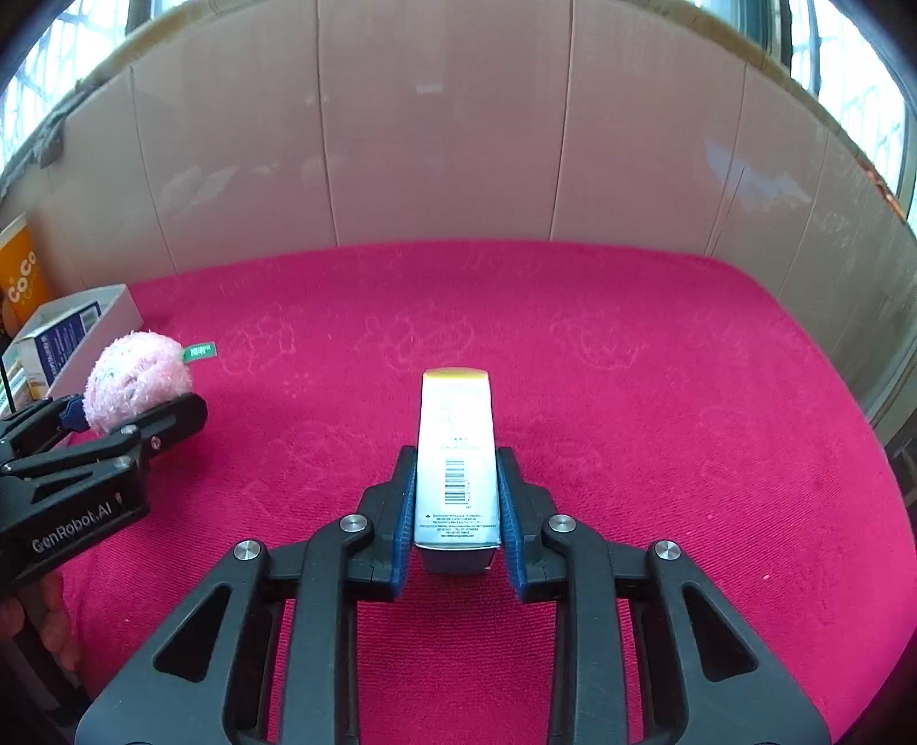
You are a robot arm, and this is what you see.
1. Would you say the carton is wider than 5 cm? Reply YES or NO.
NO
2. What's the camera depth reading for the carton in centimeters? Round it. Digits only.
11
